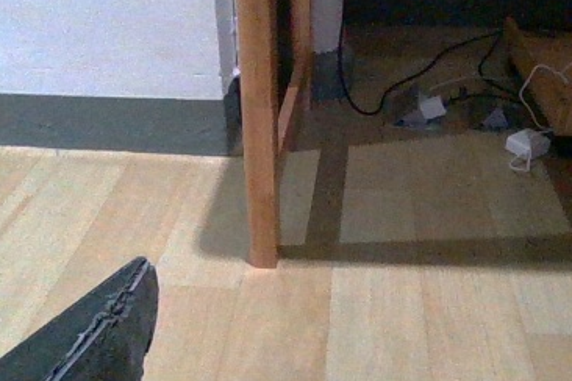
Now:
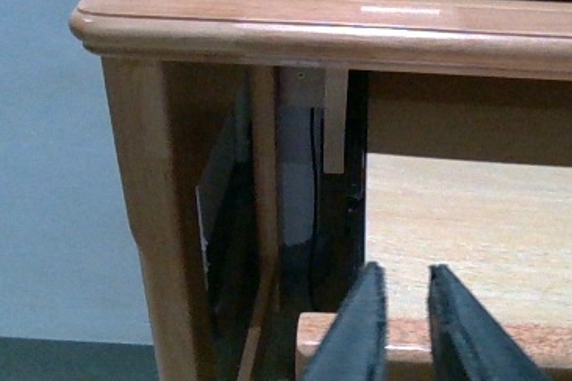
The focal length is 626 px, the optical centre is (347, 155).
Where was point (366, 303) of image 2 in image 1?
on the gripper
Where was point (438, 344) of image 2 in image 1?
on the gripper
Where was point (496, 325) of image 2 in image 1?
on the gripper
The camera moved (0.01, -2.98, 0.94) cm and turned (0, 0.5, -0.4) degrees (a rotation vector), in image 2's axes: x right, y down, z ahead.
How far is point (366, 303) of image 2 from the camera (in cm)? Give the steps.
Same point in image 1: it moves with the camera, so can't triangulate
Depth by eye ≈ 8.6 cm
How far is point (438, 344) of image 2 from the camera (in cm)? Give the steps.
Same point in image 1: it moves with the camera, so can't triangulate
Depth by eye ≈ 9.3 cm
